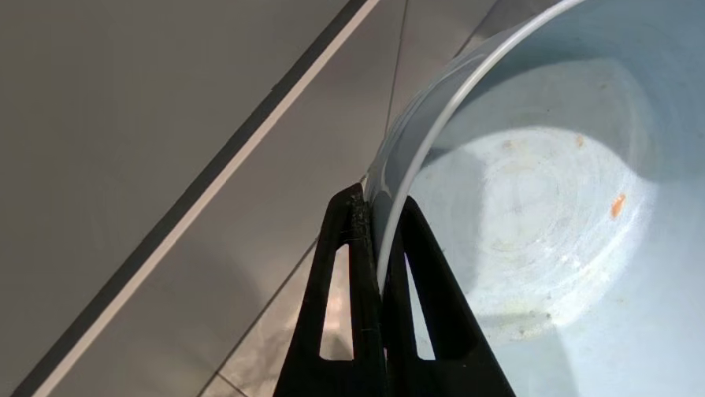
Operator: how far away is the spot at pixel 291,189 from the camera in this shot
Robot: 455 mm
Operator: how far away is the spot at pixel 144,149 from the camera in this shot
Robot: 237 mm
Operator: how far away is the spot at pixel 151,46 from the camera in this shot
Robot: 207 mm
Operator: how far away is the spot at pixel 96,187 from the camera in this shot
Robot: 222 mm
